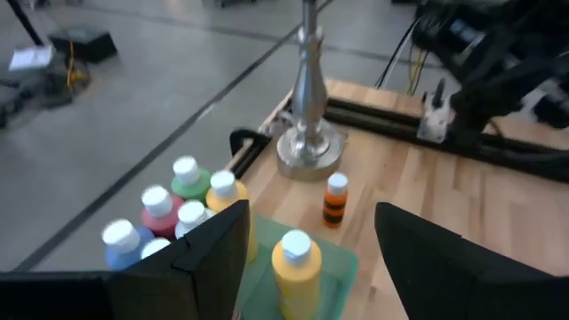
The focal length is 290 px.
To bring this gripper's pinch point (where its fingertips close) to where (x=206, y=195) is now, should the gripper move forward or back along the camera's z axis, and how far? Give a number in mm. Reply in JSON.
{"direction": "forward", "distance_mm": 233}

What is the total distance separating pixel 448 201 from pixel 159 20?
3.959 metres

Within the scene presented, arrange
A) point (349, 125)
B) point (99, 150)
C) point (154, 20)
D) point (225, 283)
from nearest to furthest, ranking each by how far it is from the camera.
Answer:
point (225, 283)
point (349, 125)
point (99, 150)
point (154, 20)

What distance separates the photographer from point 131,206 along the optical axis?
1.548m

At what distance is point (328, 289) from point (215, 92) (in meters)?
2.170

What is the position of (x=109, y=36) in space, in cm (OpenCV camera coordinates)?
(-176.7, -125.6, 284.2)

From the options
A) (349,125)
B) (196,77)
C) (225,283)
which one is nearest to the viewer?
(225,283)

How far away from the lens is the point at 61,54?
105.77 inches

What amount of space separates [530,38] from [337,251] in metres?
0.343

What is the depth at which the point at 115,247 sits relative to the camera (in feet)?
0.892

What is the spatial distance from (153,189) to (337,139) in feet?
1.163

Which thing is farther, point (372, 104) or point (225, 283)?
point (372, 104)

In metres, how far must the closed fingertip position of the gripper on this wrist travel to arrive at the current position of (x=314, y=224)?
0.368

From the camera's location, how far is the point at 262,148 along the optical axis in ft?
1.941

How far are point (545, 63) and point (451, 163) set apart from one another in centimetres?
25.9

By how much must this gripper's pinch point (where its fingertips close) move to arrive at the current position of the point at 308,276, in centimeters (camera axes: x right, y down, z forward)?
(0.9, 8.7, 15.9)

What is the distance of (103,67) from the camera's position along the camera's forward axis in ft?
8.914

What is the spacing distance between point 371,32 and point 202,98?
6.714 feet

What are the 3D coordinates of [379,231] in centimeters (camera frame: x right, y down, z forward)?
(3.3, 2.5, 10.4)

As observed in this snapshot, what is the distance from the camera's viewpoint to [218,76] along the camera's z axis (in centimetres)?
252.9

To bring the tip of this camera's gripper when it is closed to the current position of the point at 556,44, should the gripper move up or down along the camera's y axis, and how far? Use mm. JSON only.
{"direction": "up", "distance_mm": 155}

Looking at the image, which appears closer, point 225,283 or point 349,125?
point 225,283

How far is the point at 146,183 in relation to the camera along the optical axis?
1.661 m

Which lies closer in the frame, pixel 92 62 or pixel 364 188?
pixel 364 188

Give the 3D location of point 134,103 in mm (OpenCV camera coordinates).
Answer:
(-1203, -468, 2260)

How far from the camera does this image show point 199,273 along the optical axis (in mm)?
62

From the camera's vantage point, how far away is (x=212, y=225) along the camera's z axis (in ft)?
0.273
